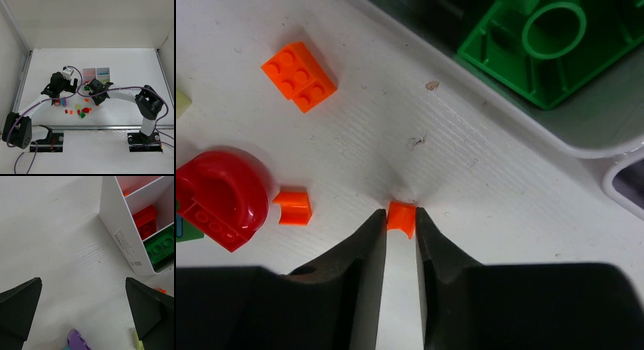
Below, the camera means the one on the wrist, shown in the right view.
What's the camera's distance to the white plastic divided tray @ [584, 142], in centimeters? ~6.2 centimeters
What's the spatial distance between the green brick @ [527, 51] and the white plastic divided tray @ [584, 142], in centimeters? ~2.6 centimeters
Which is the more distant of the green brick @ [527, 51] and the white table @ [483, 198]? the white table
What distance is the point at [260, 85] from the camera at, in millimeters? ~128 millimeters
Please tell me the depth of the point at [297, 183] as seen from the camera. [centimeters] ~15.4 centimeters
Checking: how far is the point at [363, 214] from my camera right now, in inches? ~6.4 inches
